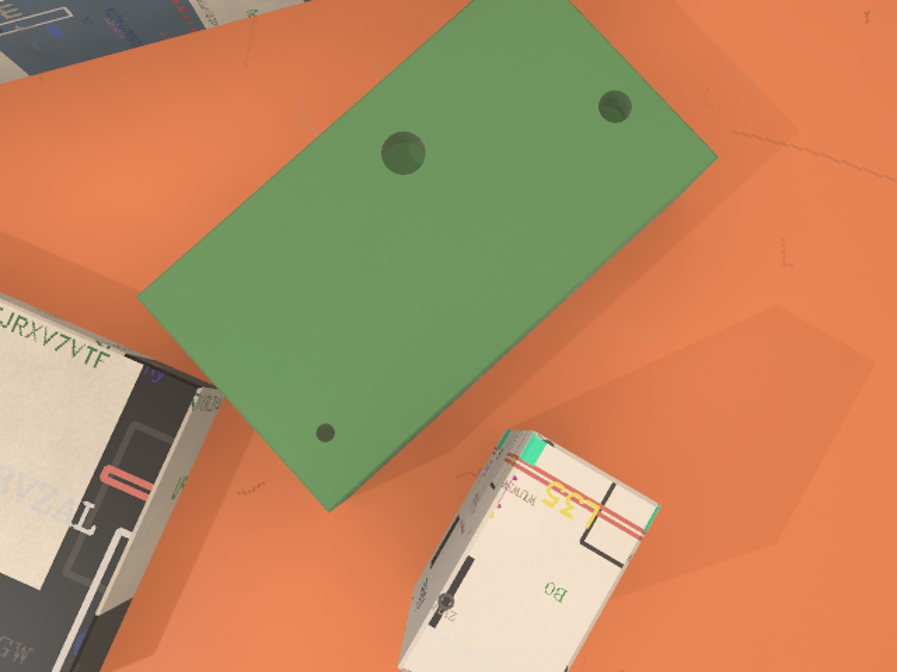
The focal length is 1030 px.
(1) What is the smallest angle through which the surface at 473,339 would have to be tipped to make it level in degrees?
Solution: 0 deg.
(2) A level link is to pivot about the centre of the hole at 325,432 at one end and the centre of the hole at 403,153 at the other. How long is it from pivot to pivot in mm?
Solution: 66 mm.
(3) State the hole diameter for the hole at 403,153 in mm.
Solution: 10 mm.
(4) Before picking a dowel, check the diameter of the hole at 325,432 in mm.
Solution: 4 mm.
